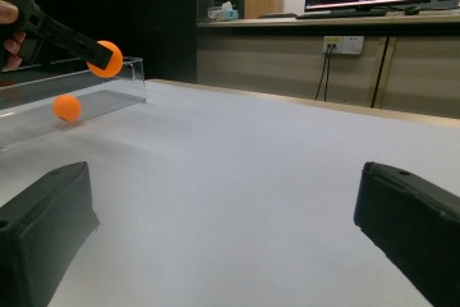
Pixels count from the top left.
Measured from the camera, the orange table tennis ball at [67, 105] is 39.7 cm away.
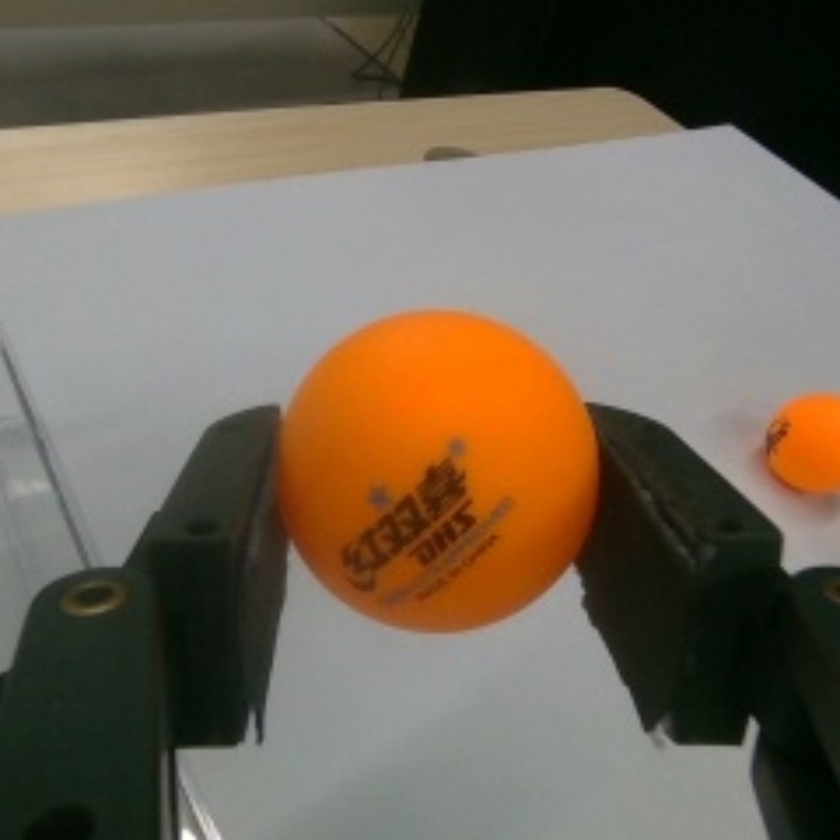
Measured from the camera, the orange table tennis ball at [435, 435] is 6.9 cm away.
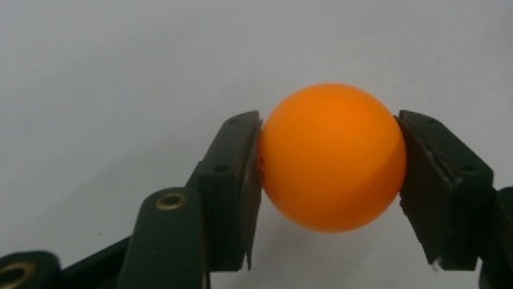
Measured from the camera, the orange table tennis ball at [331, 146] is 7.1 cm away.
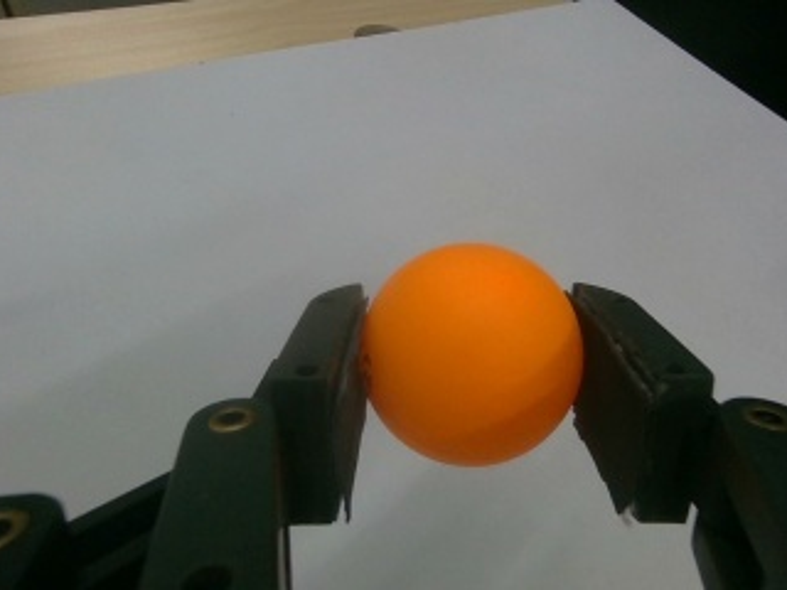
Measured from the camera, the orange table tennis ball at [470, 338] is 7.2 cm away.
